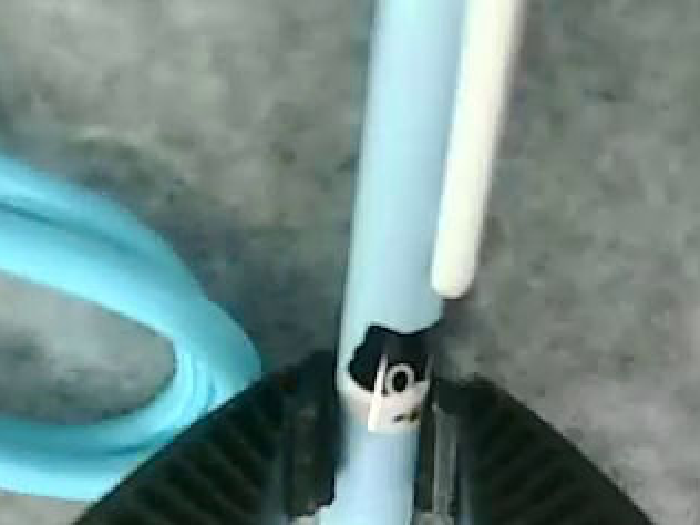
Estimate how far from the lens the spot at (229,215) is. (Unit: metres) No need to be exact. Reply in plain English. Approximately 0.13m.
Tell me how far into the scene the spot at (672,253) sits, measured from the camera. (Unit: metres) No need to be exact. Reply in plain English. About 0.12m.
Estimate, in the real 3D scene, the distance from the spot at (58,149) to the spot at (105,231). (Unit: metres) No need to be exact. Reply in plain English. The distance is about 0.02m.
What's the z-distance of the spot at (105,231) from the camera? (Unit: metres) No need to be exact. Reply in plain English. The depth is 0.12m.
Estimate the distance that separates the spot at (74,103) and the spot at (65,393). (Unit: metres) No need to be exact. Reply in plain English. That's roughly 0.04m.
